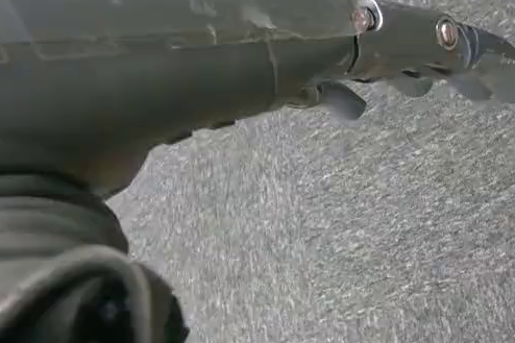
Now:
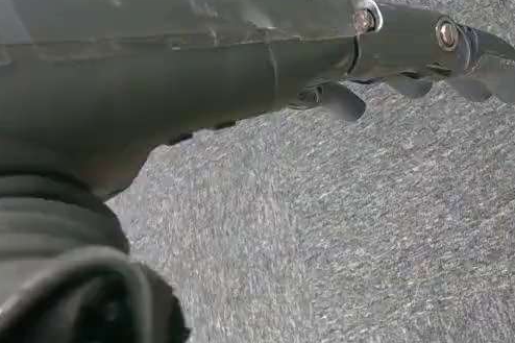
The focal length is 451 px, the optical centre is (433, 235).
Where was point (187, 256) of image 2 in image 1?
[189, 235]
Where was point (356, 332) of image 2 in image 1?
[353, 312]
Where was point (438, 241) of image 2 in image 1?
[437, 224]
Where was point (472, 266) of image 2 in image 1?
[471, 249]
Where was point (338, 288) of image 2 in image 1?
[337, 268]
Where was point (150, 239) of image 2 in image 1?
[153, 217]
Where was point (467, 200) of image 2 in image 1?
[468, 184]
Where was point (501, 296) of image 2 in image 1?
[498, 280]
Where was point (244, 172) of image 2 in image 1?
[248, 152]
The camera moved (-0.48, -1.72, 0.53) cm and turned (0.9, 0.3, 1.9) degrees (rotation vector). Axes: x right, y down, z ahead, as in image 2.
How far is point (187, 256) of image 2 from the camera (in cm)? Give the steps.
Match in image 1: (189, 235)
Lens distortion: small
With the camera's turn undone = (189, 235) rotated by (-0.9, -0.3, -1.9) degrees = (186, 250)
Parallax in y = 250 - 256 = -6 px, too small to triangulate
Estimated depth ~ 116.0 cm
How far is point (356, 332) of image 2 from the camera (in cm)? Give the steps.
Match in image 1: (353, 312)
Lens distortion: small
With the camera's turn undone = (353, 312) rotated by (-0.9, -0.3, -1.9) degrees = (353, 322)
Parallax in y = 322 - 332 = -10 px
Pixels from centre = 322 - 235 = 87 px
Depth = (focal length * move down - pixels from centre * move ahead) / parallax = (451 * (-1.72) - 87 * 0.53) / (-10) = (-775.72 - 46.11) / (-10) = -821.83 / (-10) = 82.2 cm
